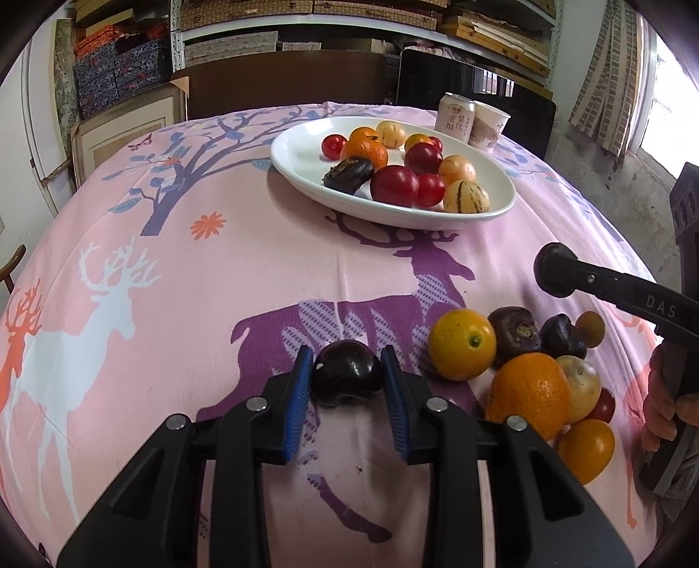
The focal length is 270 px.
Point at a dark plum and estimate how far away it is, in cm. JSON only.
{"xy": [345, 369], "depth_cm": 10.7}
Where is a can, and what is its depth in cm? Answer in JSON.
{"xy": [457, 111], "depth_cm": 34.0}
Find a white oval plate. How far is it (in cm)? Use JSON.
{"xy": [299, 160], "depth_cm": 25.8}
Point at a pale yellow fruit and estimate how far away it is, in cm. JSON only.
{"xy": [462, 196], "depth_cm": 18.7}
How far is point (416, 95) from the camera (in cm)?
239.9
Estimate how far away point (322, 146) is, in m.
0.262
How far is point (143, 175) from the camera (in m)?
0.264
